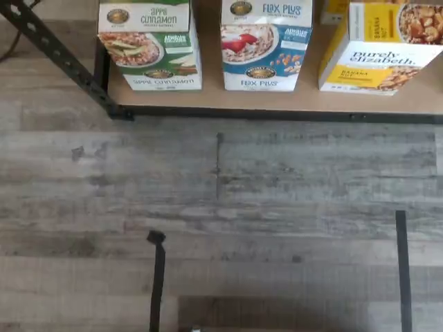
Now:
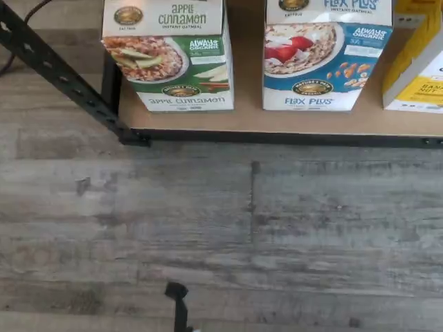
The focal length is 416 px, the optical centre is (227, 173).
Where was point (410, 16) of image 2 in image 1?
[340, 16]
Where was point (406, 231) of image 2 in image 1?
[338, 187]
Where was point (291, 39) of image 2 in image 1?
[240, 36]
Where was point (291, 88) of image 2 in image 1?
[245, 73]
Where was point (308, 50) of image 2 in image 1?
[254, 44]
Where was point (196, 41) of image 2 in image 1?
[169, 36]
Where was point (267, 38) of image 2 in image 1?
[222, 34]
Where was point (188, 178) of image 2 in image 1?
[165, 146]
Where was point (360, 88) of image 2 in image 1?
[296, 73]
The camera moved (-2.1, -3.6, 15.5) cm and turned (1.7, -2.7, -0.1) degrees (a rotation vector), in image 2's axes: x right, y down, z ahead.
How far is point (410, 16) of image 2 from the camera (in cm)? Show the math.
In image 1: (340, 16)
Lens distortion: small
Corrected for the turn = (340, 16) rotated by (-1.7, 2.7, 0.1) degrees = (360, 28)
Parallax in x = 360 - 410 = -50 px
Pixels from centre = 360 - 227 = 133 px
Depth = (focal length × move right - pixels from centre × move ahead) / parallax = (416 × (-2.1) - 133 × 15.5) / (-50) = (-873.6 - 2061.5) / (-50) = -2935.1 / (-50) = 58.7 cm
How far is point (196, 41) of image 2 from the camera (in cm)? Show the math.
In image 1: (169, 36)
Lens distortion: small
Corrected for the turn = (169, 36) rotated by (-1.7, 2.7, 0.1) degrees = (190, 50)
Parallax in y = 50 - 41 = 9 px, too small to triangulate
Estimated depth ≈ 41.8 cm
